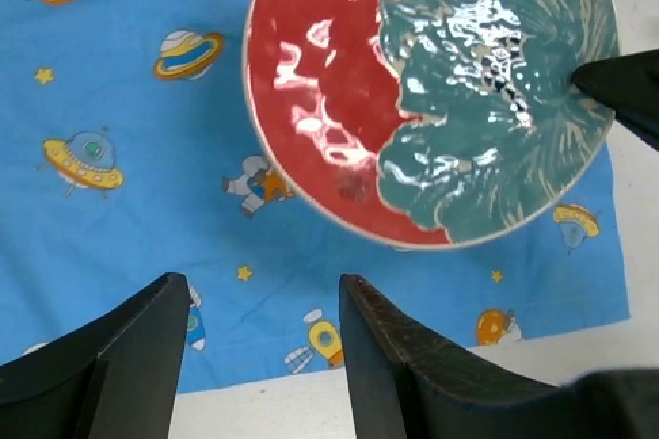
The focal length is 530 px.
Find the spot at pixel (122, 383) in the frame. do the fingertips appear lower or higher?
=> Higher.
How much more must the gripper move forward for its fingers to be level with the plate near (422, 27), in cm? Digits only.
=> 19
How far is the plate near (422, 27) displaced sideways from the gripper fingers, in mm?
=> right 86
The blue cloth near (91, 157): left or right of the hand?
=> left
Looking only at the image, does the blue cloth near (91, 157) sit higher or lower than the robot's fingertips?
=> Higher.
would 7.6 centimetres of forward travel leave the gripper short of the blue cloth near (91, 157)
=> Yep.
